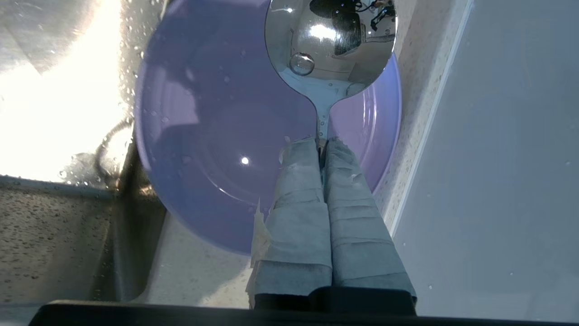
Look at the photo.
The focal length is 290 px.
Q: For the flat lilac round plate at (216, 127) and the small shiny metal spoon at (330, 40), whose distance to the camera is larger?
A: The flat lilac round plate
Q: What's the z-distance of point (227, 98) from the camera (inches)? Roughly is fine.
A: Approximately 9 in
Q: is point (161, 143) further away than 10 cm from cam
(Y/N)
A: Y
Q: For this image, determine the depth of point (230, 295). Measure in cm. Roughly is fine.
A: Approximately 26 cm
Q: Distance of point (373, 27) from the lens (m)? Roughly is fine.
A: Approximately 0.11 m
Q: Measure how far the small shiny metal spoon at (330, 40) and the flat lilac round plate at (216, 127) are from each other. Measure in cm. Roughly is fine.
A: Approximately 13 cm
